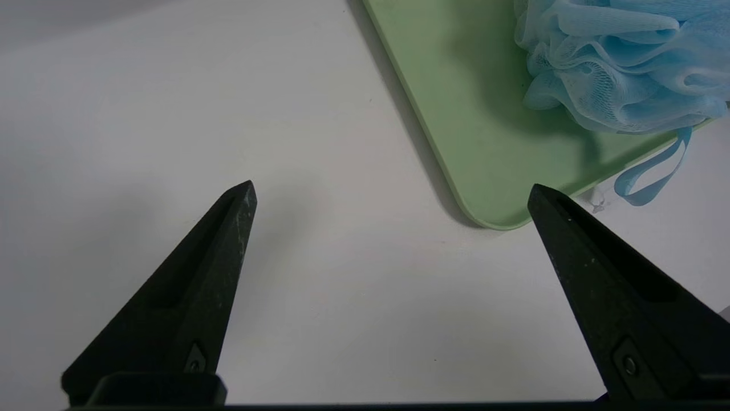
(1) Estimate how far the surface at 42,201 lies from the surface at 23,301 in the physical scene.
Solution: 5.4cm
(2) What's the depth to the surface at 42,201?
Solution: 20.2cm
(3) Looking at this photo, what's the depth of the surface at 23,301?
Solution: 19.7cm
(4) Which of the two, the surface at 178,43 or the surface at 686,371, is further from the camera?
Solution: the surface at 178,43
